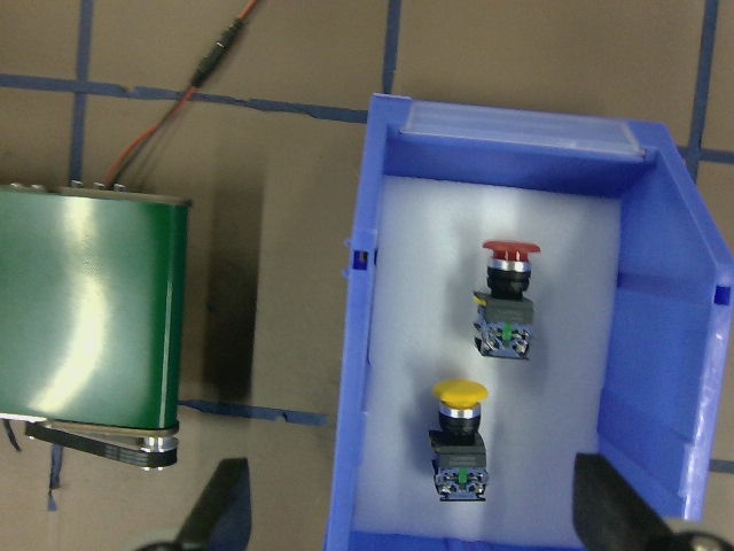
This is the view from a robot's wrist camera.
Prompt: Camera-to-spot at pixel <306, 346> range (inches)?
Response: 16.6 inches

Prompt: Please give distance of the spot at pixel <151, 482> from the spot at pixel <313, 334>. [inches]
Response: 7.1 inches

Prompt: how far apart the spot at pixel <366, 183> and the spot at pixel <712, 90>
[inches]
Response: 11.6 inches

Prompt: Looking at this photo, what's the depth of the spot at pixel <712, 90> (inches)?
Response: 15.9 inches

